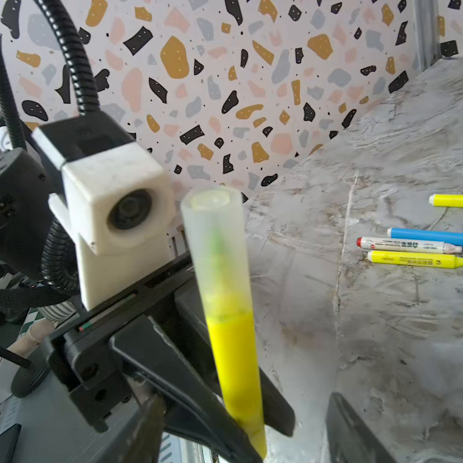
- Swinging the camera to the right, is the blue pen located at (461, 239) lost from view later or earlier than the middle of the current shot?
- later
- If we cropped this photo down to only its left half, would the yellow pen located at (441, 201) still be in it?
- no
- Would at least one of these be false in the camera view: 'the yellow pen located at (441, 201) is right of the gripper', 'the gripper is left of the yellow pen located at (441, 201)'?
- no
